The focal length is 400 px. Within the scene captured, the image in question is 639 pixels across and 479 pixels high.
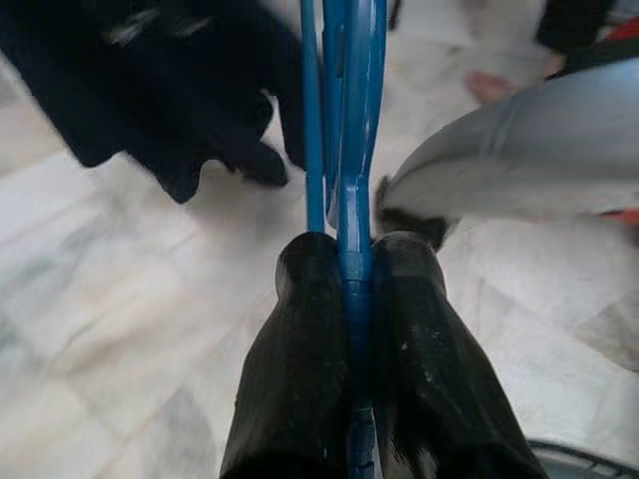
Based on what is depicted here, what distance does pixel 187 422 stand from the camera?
0.70 metres

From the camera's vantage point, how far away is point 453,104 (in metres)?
0.87

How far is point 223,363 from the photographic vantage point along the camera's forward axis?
28.45 inches

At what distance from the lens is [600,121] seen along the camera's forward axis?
0.20m

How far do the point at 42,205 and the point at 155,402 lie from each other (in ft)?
1.43

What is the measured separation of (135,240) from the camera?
2.503 feet

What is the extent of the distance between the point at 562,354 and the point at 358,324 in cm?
87.5

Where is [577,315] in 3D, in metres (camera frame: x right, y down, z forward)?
(0.525, 0.149, 0.809)

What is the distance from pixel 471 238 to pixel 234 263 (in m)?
0.48

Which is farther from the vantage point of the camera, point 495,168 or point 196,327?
point 196,327

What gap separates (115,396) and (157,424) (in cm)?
8.9

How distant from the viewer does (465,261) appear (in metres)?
0.81

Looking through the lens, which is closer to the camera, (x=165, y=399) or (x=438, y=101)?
(x=165, y=399)

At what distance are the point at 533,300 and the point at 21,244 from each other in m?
1.00

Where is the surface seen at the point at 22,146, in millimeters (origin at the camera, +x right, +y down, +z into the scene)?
(-591, -192, 794)

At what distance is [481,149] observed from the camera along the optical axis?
10.29 inches

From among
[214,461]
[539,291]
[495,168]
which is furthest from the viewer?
[539,291]

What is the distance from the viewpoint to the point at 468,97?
2.866ft

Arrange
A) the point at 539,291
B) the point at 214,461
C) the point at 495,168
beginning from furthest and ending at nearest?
the point at 539,291 → the point at 214,461 → the point at 495,168

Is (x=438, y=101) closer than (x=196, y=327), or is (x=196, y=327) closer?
(x=196, y=327)

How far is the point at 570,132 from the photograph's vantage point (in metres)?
0.21

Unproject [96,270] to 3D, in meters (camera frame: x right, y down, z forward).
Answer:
(-0.414, 0.053, 0.743)

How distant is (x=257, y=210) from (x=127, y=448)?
0.48m
